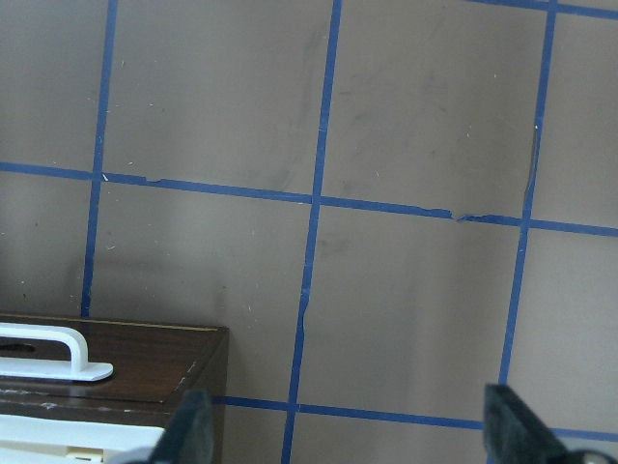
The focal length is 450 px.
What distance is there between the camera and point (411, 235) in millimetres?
504

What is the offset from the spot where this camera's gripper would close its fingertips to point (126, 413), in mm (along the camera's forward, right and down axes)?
(137, -134, 62)

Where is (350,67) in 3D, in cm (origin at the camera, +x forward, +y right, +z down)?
(49.1, 4.4, -18.3)

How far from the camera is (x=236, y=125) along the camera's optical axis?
494 millimetres

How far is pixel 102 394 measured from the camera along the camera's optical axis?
0.319 meters

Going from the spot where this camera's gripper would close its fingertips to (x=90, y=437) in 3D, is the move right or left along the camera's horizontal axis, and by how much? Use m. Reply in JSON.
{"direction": "left", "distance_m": 0.155}

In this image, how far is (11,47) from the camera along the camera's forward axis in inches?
19.09

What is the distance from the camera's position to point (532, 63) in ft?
1.619

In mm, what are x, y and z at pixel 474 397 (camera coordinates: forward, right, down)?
(517, 190, 189)

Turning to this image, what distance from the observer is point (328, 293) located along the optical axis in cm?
50.7

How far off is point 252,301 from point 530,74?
1.308ft

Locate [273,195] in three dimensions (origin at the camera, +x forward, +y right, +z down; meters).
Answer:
(0.500, -0.040, -0.043)

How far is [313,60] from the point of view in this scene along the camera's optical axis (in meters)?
0.490

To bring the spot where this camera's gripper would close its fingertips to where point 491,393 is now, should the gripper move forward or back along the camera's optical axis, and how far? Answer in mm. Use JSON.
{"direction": "back", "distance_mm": 22}

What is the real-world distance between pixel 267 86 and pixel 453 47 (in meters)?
0.208

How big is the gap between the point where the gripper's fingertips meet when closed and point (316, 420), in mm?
389

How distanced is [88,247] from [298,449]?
332 millimetres

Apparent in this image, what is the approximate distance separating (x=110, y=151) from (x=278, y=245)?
21.2 centimetres

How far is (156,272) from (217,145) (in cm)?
15.7

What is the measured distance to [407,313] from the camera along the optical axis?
510 mm

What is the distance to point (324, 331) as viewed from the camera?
0.510 meters
